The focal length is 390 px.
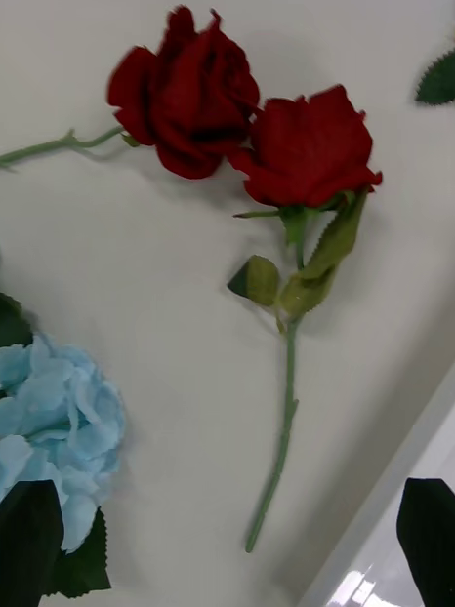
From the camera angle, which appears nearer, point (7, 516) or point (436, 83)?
point (7, 516)

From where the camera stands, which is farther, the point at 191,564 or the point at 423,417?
the point at 191,564

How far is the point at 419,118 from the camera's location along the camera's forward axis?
0.252m

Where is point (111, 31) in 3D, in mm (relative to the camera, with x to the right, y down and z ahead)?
(-87, -205, 284)

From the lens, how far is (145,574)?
295 mm

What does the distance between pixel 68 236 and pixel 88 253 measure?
2.1 cm

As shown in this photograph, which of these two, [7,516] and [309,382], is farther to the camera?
[309,382]

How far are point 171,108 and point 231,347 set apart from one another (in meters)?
0.160

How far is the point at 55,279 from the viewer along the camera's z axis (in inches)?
11.77

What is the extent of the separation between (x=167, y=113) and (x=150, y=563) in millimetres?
322

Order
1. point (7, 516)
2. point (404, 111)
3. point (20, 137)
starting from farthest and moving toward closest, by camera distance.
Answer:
point (20, 137), point (404, 111), point (7, 516)

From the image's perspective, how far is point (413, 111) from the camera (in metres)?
0.252

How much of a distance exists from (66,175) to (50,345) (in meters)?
0.134

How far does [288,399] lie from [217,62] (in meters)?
0.216

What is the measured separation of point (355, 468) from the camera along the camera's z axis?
267 mm

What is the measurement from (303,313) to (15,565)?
19.3 centimetres

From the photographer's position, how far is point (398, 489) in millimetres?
226

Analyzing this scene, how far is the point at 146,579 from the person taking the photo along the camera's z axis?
0.968 feet

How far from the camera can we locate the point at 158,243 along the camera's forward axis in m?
0.284

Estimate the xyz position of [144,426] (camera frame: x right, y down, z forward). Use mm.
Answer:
(-63, 94, 291)

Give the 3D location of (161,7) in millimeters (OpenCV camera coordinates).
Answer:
(-48, -218, 277)

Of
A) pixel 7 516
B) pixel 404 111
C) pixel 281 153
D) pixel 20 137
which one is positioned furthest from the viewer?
pixel 20 137

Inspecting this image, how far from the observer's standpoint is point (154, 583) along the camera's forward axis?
0.965ft
